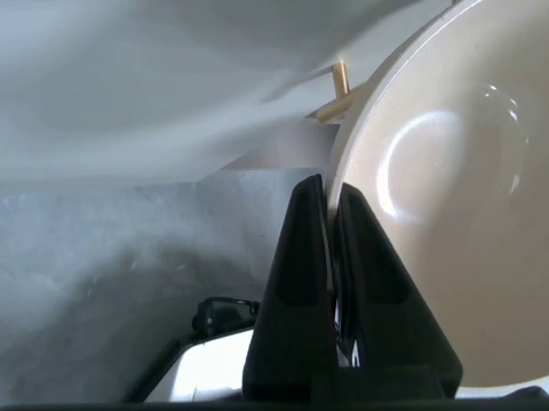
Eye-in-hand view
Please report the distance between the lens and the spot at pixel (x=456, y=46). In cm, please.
Depth: 13.0 cm.
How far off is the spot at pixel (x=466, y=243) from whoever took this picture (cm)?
That's 16.7 cm.
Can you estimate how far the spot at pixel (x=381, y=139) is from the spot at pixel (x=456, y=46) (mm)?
~42 mm
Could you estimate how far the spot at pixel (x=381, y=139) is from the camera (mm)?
It's roughly 145 mm from the lens.
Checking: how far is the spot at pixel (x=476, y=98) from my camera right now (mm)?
150 mm.
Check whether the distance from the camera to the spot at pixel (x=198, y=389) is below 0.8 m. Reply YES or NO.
YES
